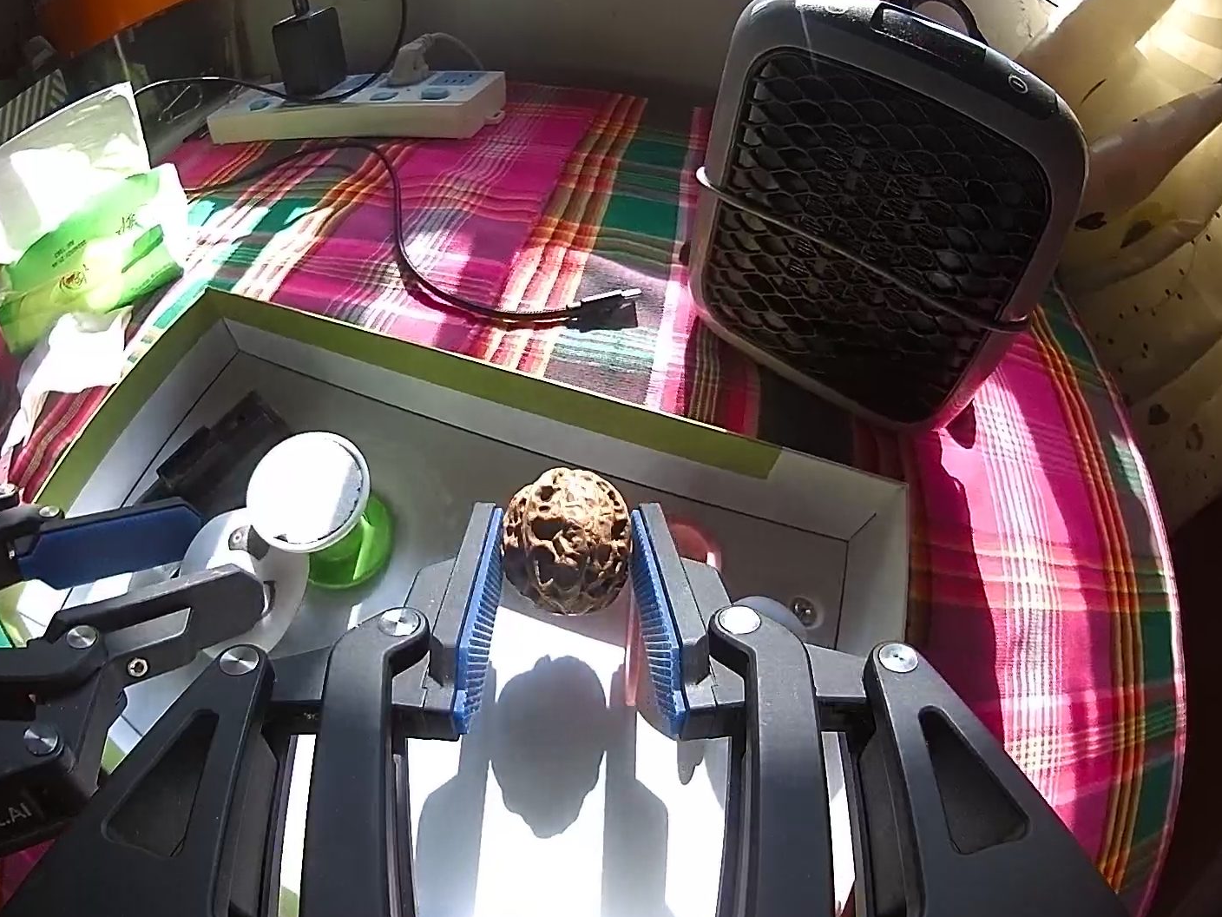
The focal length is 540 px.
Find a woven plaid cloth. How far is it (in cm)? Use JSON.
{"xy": [1006, 533], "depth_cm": 14.1}
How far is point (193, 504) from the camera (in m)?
0.13
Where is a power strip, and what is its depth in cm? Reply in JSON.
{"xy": [446, 106], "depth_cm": 29.9}
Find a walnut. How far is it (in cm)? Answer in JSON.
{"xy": [567, 533], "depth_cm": 10.2}
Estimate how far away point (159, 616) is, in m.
0.08
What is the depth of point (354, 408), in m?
0.17
